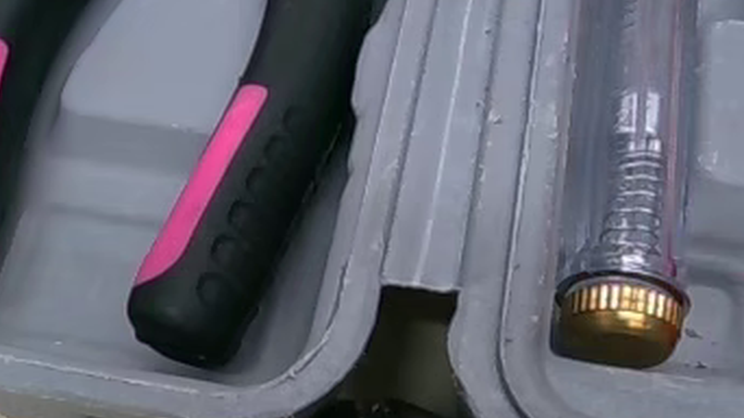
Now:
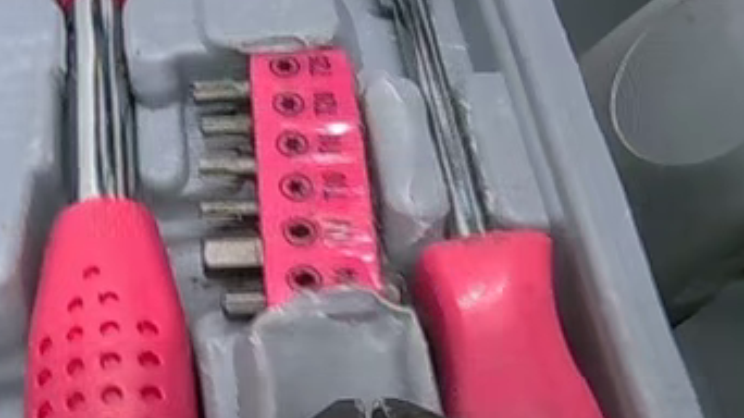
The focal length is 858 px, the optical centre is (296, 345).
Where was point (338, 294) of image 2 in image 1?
out of view
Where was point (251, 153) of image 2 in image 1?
out of view
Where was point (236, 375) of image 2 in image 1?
out of view
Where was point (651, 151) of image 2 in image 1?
out of view
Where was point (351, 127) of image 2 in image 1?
out of view
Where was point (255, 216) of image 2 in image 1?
out of view
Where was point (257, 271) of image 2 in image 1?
out of view
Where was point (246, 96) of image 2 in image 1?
out of view
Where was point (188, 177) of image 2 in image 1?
out of view
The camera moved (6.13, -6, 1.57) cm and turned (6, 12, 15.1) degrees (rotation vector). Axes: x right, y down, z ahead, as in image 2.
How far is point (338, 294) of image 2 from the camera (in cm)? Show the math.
In image 1: out of view, so can't triangulate
Depth ≈ 11.3 cm
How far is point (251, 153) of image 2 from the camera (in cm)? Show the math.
In image 1: out of view, so can't triangulate
Depth ≈ 13.2 cm
